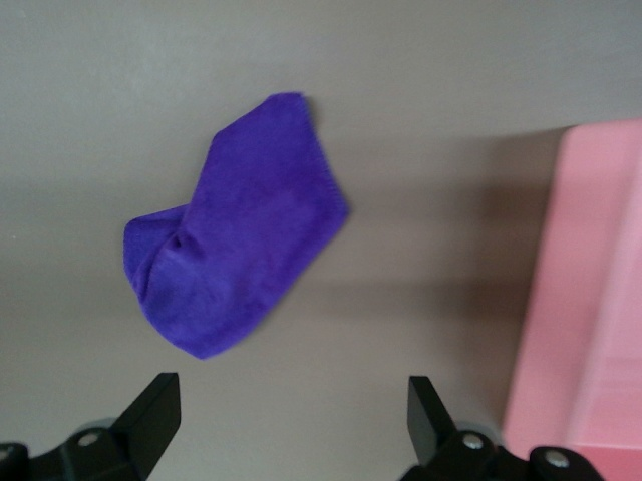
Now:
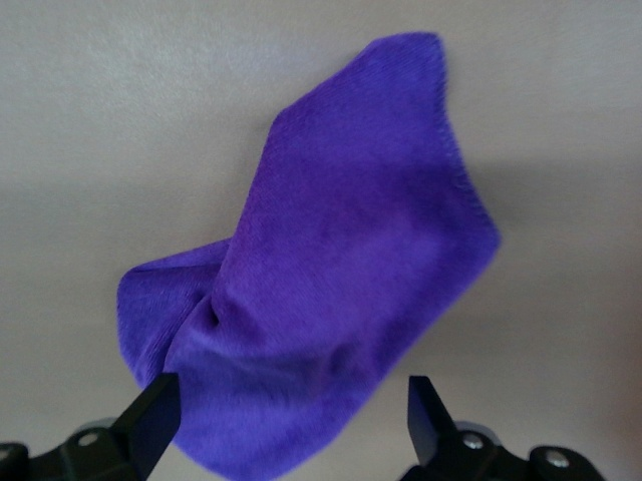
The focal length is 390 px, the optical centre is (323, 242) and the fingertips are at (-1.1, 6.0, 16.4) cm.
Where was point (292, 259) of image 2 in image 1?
[221, 212]
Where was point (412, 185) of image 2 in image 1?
[295, 176]
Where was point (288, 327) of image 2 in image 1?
[219, 250]
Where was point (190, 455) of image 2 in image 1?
[163, 335]
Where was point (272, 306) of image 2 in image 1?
[210, 237]
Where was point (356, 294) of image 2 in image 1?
[262, 237]
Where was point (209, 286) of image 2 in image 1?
[177, 229]
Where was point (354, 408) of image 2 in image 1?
[265, 309]
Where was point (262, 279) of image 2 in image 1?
[204, 222]
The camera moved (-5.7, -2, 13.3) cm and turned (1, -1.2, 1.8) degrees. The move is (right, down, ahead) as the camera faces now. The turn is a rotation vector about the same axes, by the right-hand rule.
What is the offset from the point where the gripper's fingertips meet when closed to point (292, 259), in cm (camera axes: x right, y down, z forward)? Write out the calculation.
Same point in image 1: (221, 212)
Lens distortion: small
Corrected for the turn = (221, 212) rotated by (-1, 1.2, -1.8) degrees = (229, 222)
Shift in x = 229 - 292 = -63 px
Pixels from centre = 229 - 323 = -94 px
Depth = (focal length * move right - pixels from centre * move ahead) / shift = (390 * (-5.7) - (-94) * 13.3) / (-63) = (-2223 - (-1250.2)) / (-63) = -972.8 / (-63) = 15.4 cm
Right of the camera = (x - centre x) * depth / focal length = (292 - 323) * 15.4 / 390 = -1.2 cm
Down from the camera = (y - centre y) * depth / focal length = (259 - 242) * 15.4 / 390 = 0.7 cm
From the fingertips = (right, down, depth) - fingertips = (-1.2, 0.7, 15.4) - (-1.1, 6.0, 16.4) = (-0.1, -5.3, -1.0) cm
Between the fingers? no
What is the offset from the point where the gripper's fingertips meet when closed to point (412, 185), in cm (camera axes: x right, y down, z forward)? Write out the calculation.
Same point in image 1: (295, 176)
Lens distortion: small
Corrected for the turn = (295, 176) rotated by (-1, 1.2, -1.8) degrees = (301, 184)
Shift in x = 301 - 412 = -111 px
Pixels from centre = 301 - 323 = -22 px
Depth = (focal length * move right - pixels from centre * move ahead) / shift = (390 * (-5.7) - (-22) * 13.3) / (-111) = (-2223 - (-292.6)) / (-111) = -1930.4 / (-111) = 17.4 cm
Right of the camera = (x - centre x) * depth / focal length = (412 - 323) * 17.4 / 390 = 4.0 cm
Down from the camera = (y - centre y) * depth / focal length = (185 - 242) * 17.4 / 390 = -2.5 cm
From the fingertips = (right, down, depth) - fingertips = (4.0, -2.5, 17.4) - (-1.1, 6.0, 16.4) = (5.1, -8.5, 1.0) cm
Between the fingers? no
